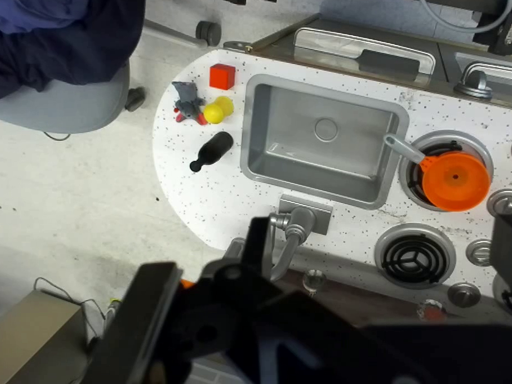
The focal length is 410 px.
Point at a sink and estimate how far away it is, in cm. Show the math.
Location: (326, 129)
Endpoints: (243, 125), (397, 159)
Size in the image = √((397 - 243)² + (159 - 125)²) = 158 px
True size ≈ 25.0 cm
Depth = focal length · true size / size in the image = 410 · 25.0 / 158 = 64.9 cm
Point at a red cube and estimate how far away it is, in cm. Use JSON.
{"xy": [223, 76], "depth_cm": 59.8}
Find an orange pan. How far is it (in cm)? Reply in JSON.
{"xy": [455, 180], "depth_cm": 59.3}
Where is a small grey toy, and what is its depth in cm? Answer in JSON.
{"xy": [186, 102], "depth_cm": 63.1}
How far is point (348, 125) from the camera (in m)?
0.688
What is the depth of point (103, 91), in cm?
80.9
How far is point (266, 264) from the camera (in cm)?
13.3
